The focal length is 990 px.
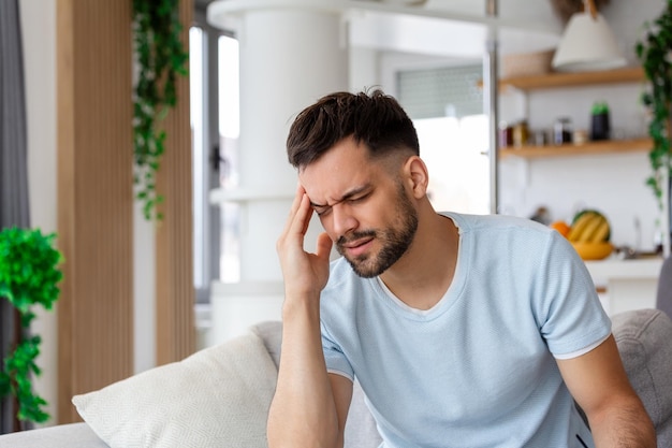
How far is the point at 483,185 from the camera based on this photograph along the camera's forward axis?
7.30 m

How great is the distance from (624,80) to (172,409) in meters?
5.38

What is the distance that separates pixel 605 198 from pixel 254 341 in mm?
5019

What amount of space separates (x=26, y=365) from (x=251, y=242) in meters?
1.13

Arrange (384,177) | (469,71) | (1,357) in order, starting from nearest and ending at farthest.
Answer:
(384,177)
(1,357)
(469,71)

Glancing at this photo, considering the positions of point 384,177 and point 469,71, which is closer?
point 384,177

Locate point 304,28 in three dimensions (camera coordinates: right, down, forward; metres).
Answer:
(-0.13, -0.79, 4.03)

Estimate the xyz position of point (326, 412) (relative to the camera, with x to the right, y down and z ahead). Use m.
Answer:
(-0.02, 0.34, 1.80)

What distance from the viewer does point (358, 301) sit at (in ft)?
6.14

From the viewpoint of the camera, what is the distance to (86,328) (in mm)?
4012

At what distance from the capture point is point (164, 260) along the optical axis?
4.64m

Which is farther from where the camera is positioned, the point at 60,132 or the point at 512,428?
the point at 60,132

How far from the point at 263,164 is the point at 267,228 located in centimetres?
26

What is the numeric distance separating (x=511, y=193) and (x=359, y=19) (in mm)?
2748

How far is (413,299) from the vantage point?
183cm

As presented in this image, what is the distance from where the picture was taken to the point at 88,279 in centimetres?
403

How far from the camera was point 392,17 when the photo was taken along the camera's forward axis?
4.56 meters

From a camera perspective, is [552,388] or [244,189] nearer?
[552,388]

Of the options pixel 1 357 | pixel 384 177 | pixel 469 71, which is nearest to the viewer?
pixel 384 177

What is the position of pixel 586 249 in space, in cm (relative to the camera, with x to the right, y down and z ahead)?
(107, 11, 423)

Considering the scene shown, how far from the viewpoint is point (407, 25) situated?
187 inches

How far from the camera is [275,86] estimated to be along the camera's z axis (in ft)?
13.2

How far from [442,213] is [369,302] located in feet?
0.76
